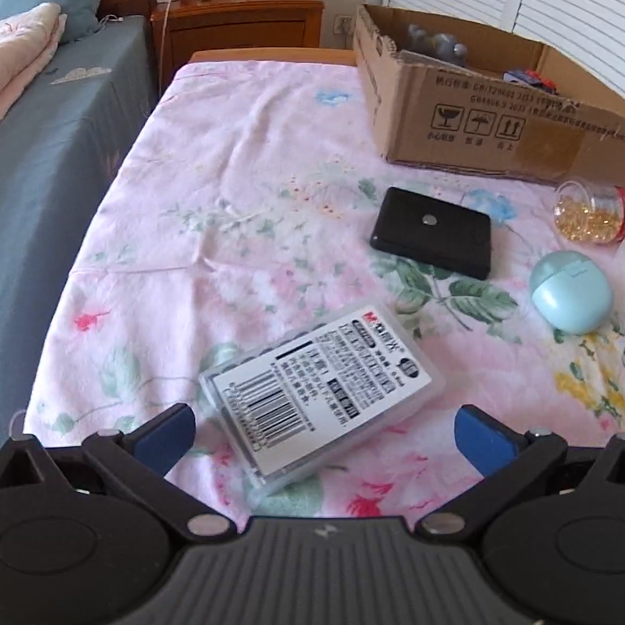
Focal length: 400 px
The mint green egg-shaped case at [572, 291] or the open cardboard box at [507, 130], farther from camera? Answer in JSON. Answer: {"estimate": "open cardboard box"}
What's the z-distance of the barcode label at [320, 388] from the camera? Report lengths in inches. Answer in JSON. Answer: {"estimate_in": 6}
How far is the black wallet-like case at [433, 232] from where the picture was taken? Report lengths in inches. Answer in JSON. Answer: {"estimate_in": 8}
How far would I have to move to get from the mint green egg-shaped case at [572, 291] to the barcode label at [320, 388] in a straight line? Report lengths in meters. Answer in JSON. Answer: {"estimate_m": 0.14}
